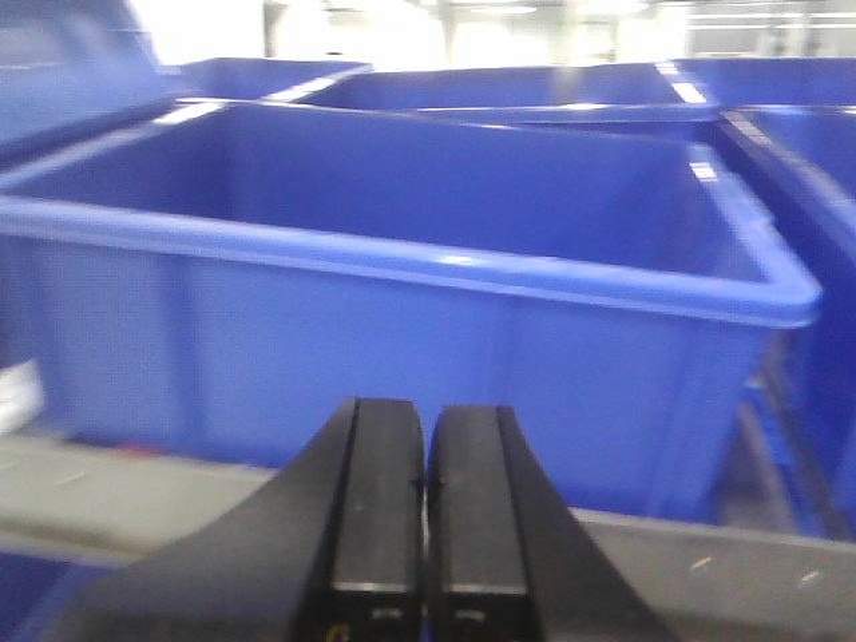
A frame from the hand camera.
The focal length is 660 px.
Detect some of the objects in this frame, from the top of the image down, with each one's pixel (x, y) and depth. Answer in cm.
blue plastic bin: [228, 78], 125.9 cm
blue plastic bin: [734, 82], 109.7 cm
blue plastic bin: [629, 83], 105.3 cm
blue plastic bin: [797, 159], 51.6 cm
blue plastic bin: [201, 280], 38.0 cm

